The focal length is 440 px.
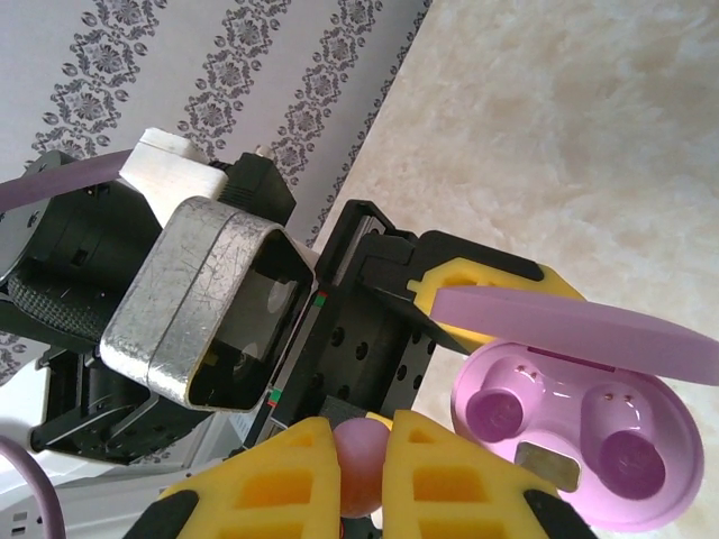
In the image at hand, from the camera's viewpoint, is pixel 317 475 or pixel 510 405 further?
pixel 510 405

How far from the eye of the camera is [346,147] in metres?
0.75

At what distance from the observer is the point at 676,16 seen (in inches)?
15.79

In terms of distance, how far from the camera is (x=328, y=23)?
646mm

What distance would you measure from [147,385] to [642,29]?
52.4 cm

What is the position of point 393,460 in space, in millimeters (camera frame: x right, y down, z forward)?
(6, 30, 71)

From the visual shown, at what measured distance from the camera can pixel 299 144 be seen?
0.70 m

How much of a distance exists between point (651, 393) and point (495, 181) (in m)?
0.42

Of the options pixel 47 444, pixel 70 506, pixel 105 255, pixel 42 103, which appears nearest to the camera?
pixel 105 255

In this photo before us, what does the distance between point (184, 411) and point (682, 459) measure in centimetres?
20.3

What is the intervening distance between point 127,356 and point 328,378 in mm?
70

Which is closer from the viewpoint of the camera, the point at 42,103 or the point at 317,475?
the point at 317,475

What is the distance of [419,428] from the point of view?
0.08 metres

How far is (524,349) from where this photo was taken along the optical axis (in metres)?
0.12

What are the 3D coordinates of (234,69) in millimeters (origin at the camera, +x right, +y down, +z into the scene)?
(-171, -280, 598)

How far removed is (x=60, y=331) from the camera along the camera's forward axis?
0.573 ft

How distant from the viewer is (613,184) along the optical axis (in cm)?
40.2
